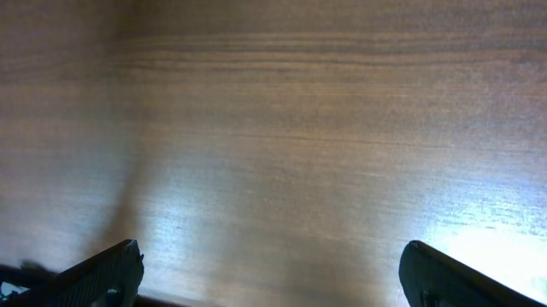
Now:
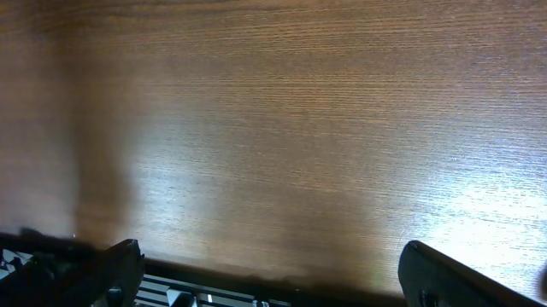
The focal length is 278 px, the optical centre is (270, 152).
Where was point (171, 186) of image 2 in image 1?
[178, 226]
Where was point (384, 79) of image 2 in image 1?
[383, 137]
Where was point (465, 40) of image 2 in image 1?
[456, 107]
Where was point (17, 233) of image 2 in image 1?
[18, 265]
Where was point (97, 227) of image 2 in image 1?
hidden
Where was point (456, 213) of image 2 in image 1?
hidden
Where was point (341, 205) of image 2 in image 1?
[343, 253]
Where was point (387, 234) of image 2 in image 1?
[388, 283]
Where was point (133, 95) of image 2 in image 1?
[149, 139]
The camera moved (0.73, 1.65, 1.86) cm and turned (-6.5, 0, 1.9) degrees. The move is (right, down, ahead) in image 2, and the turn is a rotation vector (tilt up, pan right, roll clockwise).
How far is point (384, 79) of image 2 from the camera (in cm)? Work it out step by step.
Same point in image 1: (383, 137)
Lens distortion: small
Without the rotation = (383, 137) rotated by (6.5, 0, -1.9) degrees = (383, 101)
Disparity in y = 101 - 79 = 22 px
Pixels from centre = 101 - 152 = -51 px
Depth = (focal length · move down - pixels from centre · move ahead) / disparity = (278 · 1.65 - (-51) · 1.86) / 22 = (458.7 - (-94.86)) / 22 = 553.56 / 22 = 25.2 cm
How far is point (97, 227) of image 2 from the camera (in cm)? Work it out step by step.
Same point in image 1: hidden, so can't triangulate
Depth by eye ≈ 41.3 cm
